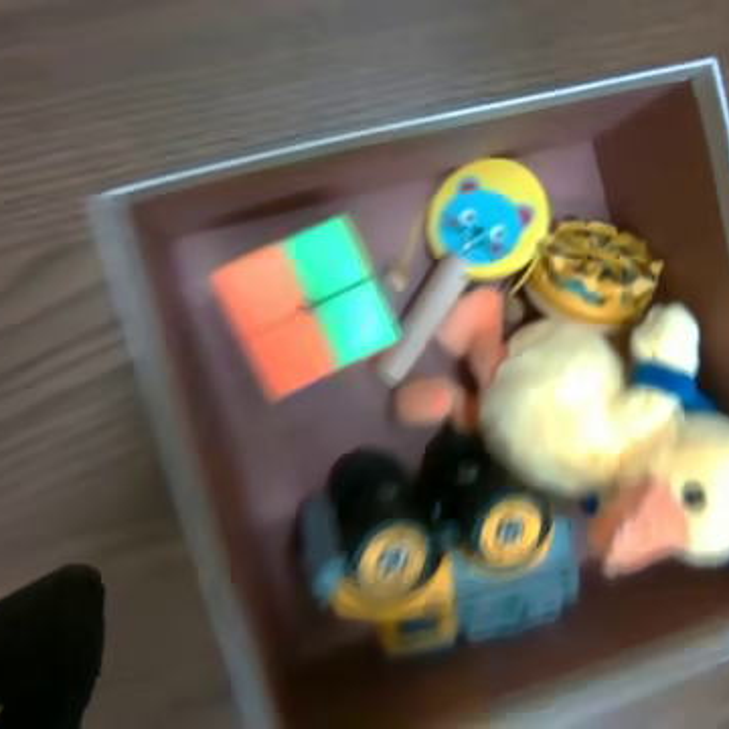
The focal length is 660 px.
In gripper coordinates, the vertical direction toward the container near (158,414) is down.
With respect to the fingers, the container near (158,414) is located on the left.
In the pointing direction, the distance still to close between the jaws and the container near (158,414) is 9.0 centimeters.
